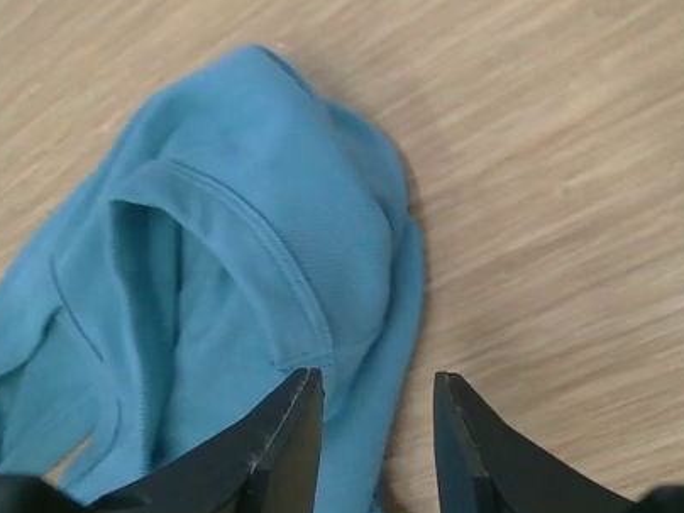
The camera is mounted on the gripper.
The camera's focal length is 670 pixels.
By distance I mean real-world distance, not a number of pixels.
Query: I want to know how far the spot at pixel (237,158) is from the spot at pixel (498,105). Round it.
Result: 9 cm.
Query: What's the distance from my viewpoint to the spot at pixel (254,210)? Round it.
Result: 21 cm.
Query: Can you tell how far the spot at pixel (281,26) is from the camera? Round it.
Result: 29 cm.
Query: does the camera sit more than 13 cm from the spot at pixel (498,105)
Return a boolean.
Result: True
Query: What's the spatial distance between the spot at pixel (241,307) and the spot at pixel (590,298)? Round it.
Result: 12 cm.
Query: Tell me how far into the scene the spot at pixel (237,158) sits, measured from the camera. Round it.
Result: 22 cm.
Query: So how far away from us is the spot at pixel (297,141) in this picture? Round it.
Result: 22 cm.
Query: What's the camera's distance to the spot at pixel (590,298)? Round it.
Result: 21 cm.
